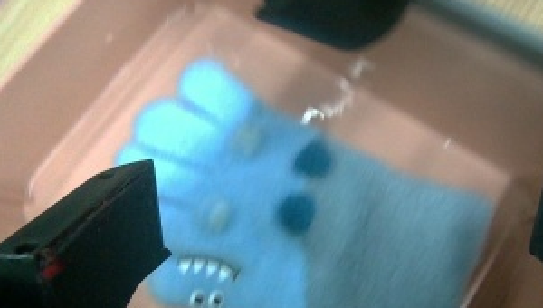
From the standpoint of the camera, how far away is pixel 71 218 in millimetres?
66

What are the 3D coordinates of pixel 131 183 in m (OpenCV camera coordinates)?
(-0.026, 0.006, 0.077)

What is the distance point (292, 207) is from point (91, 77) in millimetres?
144

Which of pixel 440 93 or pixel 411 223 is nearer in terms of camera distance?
pixel 440 93

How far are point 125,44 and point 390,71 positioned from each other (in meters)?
0.16

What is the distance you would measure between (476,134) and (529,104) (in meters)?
0.04

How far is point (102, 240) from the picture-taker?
0.226ft

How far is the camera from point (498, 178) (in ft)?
0.59

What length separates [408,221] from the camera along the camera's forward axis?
188mm

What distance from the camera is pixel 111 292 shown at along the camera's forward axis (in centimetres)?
7.2

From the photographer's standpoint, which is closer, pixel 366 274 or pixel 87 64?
pixel 366 274

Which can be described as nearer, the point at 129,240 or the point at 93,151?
the point at 129,240

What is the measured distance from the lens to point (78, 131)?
0.25 meters

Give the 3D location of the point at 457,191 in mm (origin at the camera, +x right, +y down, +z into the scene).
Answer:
(92, 18, 187)

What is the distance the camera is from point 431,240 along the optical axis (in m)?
0.18

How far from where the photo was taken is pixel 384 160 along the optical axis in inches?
7.92

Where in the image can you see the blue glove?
[306,247]
